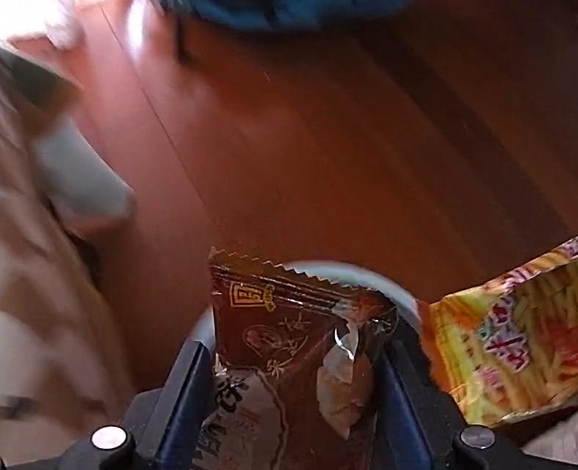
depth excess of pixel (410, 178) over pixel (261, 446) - 702mm
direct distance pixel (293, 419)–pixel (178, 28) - 868mm
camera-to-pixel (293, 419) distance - 112mm
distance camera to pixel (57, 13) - 842mm
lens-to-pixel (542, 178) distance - 857mm
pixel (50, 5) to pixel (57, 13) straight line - 29mm
